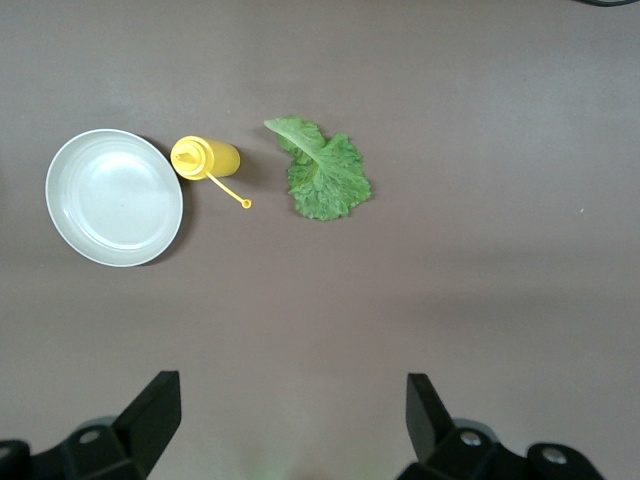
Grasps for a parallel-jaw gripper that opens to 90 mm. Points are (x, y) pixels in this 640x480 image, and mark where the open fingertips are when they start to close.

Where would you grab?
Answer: [[174, 184], [230, 142]]

